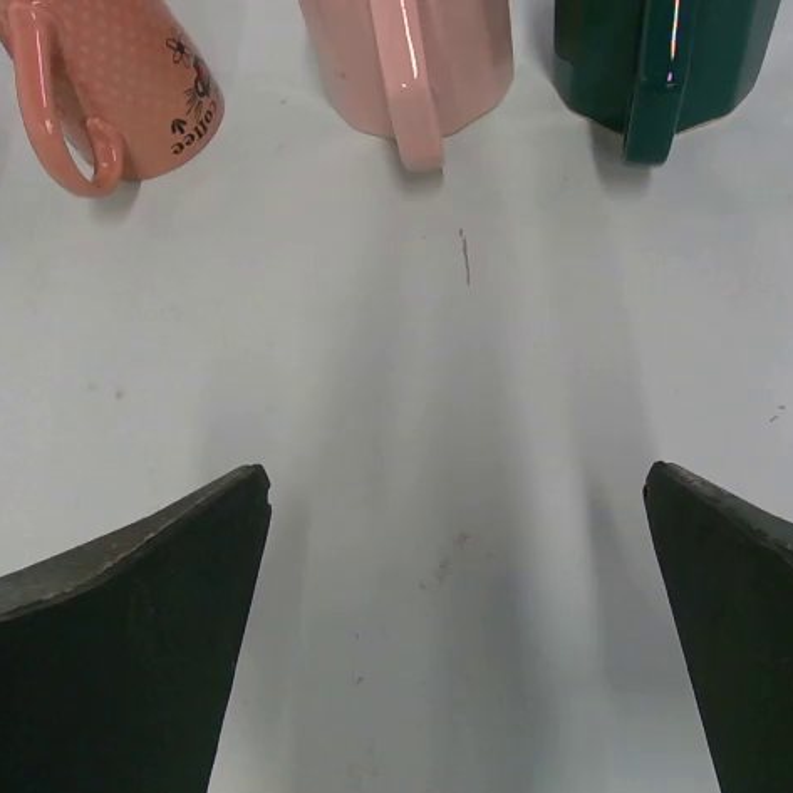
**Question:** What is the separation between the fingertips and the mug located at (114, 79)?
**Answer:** 8.3 inches

